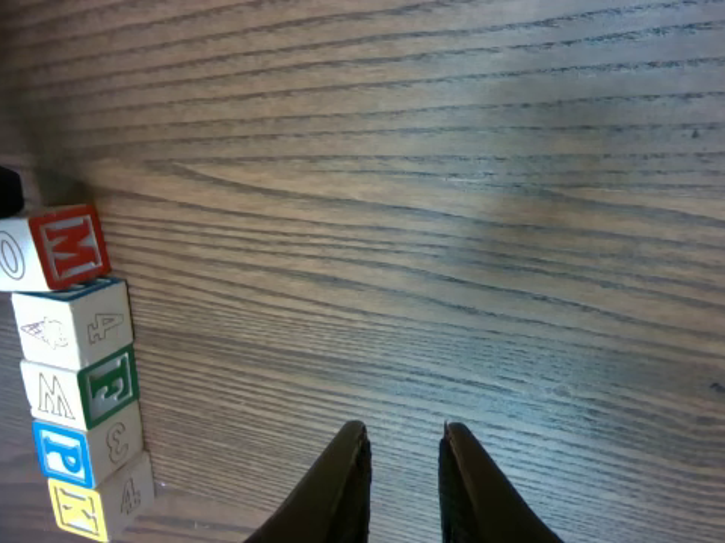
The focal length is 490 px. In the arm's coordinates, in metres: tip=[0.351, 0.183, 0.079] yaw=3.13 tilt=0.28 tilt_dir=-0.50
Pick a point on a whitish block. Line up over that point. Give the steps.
Whitish block: at (98, 512)
Spot straight below the gripper: (463, 300)
Offset right in the picture ≈ -0.158 m
Offset up in the picture ≈ -0.110 m
Picture right, in the arm's axes = (cos(yaw), sin(yaw)) = (cos(3.13), sin(3.13)) = (-1.000, 0.012)
Picture up, in the arm's axes = (-sin(yaw), cos(yaw)) = (-0.012, -1.000)
Move = offset right × picture right + offset up × picture up = -0.158 × (-1.000, 0.012) + (-0.110) × (-0.012, -1.000) = (0.159, 0.108) m
Goal = tip + move = (0.351, 0.183) + (0.159, 0.108) = (0.510, 0.291) m
Length of the move = √(0.159² + 0.108²) = 0.192 m
Already lined up (within 0.02 m)? 0.192 ≥ 0.02, so no
